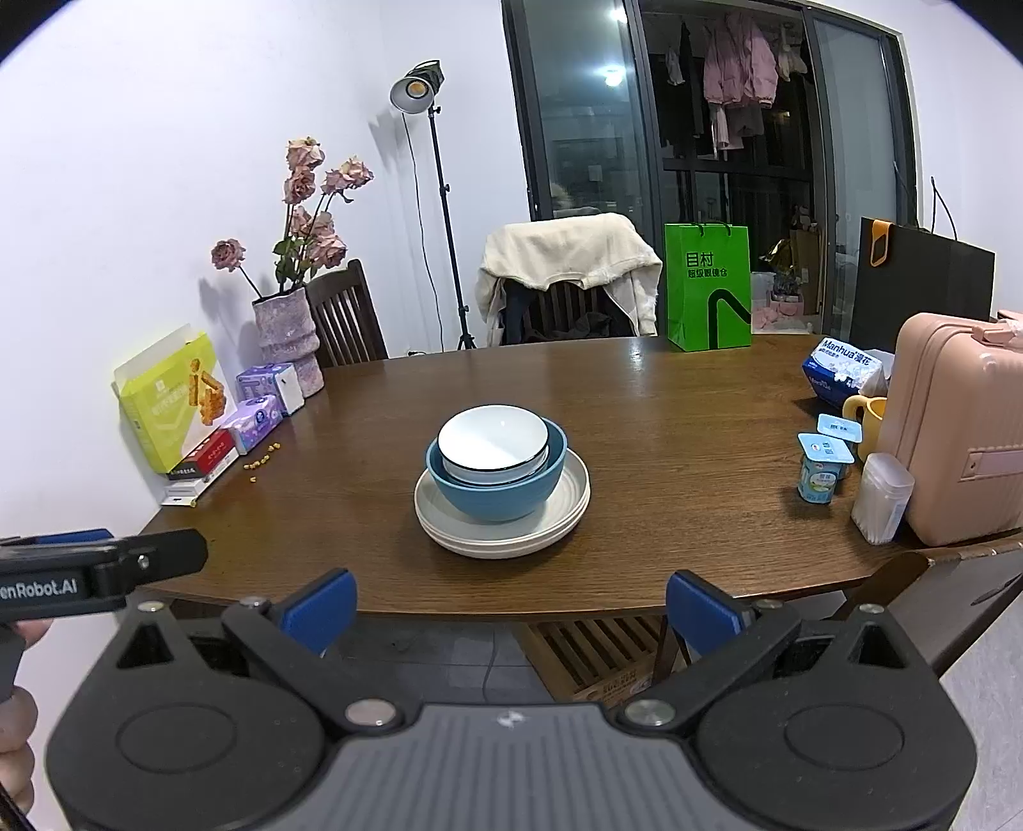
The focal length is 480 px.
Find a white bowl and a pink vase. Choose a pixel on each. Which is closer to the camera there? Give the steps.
White bowl: pixel (495, 436), depth ≈ 49.5 cm
Pink vase: pixel (286, 324), depth ≈ 90.7 cm
Comparison: 49.5 < 90.7
Closer to the camera: white bowl
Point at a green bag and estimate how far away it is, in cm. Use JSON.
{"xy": [708, 257], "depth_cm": 87.0}
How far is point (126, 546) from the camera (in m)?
0.124
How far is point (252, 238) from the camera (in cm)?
93.7
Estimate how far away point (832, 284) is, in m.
2.165
